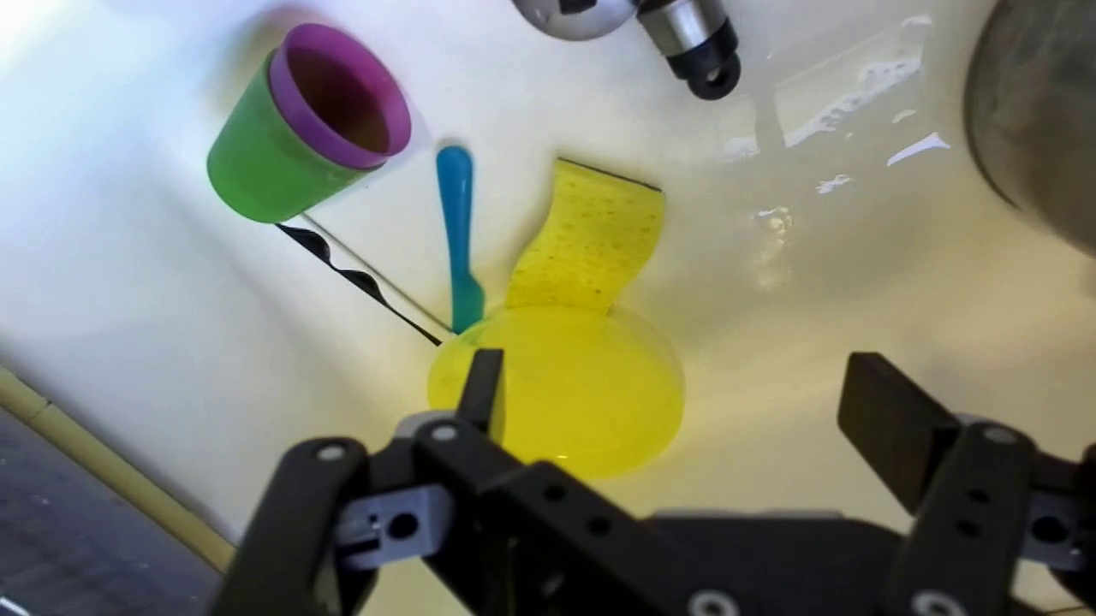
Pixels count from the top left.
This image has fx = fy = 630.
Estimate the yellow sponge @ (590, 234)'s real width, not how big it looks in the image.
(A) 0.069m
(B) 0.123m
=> (A)
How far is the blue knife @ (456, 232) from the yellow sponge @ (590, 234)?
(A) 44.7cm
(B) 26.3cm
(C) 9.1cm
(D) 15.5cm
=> (C)
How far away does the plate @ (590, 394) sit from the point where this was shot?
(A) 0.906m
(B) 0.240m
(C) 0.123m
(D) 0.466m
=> (D)
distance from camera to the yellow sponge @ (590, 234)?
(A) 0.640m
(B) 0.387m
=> (B)
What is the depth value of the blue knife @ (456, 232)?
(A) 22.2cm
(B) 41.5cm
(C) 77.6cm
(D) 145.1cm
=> (B)
